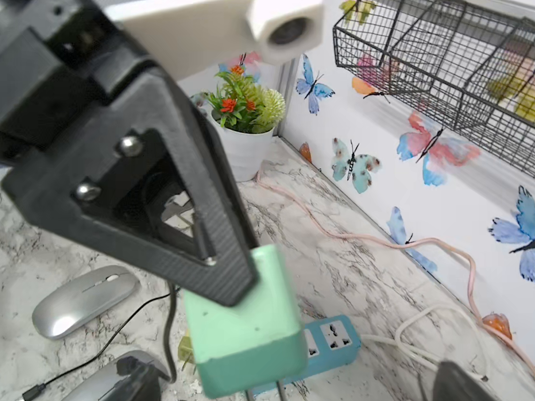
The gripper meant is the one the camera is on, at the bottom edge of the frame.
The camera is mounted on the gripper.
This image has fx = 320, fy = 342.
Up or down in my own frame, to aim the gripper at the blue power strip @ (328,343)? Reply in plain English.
You'd move down.

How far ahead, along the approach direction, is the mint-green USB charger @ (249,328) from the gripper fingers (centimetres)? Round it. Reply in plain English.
That'd be 2cm.

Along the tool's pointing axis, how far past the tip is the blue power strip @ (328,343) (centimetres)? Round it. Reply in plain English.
23cm more.

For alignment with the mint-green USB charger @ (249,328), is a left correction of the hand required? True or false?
true

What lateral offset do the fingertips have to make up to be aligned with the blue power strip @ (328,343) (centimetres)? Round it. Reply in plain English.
5cm right, approximately.

